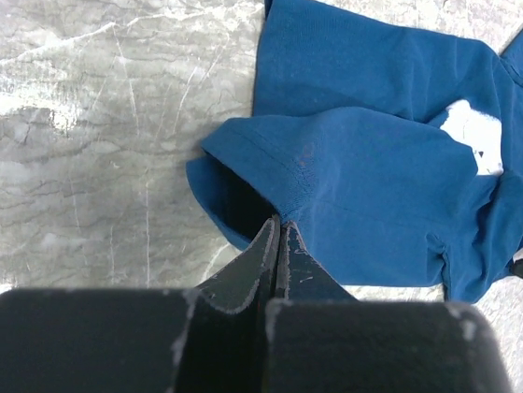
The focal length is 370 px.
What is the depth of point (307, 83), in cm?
31.1
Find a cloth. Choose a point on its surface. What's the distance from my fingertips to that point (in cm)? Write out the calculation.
Where the fingertips would meet: pixel (282, 228), depth ≈ 14.9 cm
Cloth: pixel (346, 149), depth ≈ 33.0 cm
Forward = object depth - fingertip depth = 33.0 - 14.9 = 18.1 cm
Right of the fingertips ≈ 5.0 cm
Down from the fingertips ≈ -5.0 cm
Total distance = √(forward² + right² + down²) = √(18.1² + 5.0² + (-5.0)²) = 19.4 cm
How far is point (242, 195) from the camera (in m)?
0.267
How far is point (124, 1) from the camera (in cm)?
22.5
